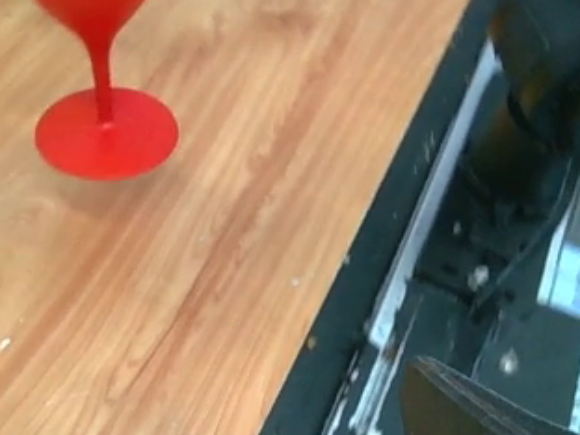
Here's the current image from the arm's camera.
Input: How much distance separates the camera from the spot at pixel (x=324, y=0)? Measure in cm. Answer in JSON.
Output: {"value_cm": 57.4}
Input: Which one is more distant from the lens: the spot at pixel (x=233, y=52) or the spot at pixel (x=134, y=287)? Answer in JSON.
Output: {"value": "spot at pixel (x=233, y=52)"}
Input: Find the real distance, not the image one, between the spot at pixel (x=134, y=287) and the spot at pixel (x=387, y=21). Measure in cm. Answer in JSON.
Output: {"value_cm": 30.3}
